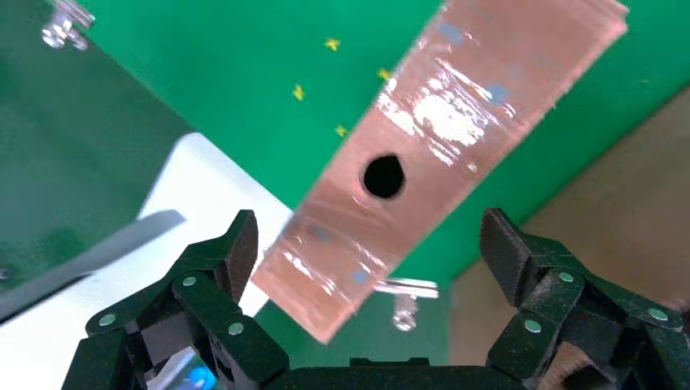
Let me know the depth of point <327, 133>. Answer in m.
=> About 0.403 meters.
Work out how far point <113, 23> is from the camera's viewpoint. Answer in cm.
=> Depth: 42.7 centimeters.
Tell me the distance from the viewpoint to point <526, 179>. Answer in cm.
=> It's about 35.6 centimeters away.
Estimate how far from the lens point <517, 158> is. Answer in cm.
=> About 35.1 centimeters from the camera.
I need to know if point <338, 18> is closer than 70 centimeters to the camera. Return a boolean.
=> true
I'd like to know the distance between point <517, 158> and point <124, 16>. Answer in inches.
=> It's about 18.7 inches.
